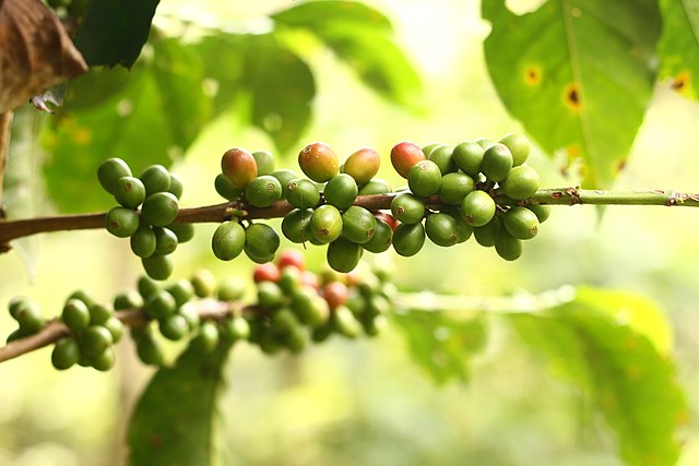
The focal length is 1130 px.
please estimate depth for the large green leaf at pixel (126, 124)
583 millimetres
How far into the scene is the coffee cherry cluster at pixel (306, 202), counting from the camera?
384 millimetres
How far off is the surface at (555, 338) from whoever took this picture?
619 millimetres
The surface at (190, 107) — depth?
573 millimetres
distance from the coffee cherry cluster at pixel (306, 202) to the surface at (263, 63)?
243 millimetres
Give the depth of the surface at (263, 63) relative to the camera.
612 millimetres
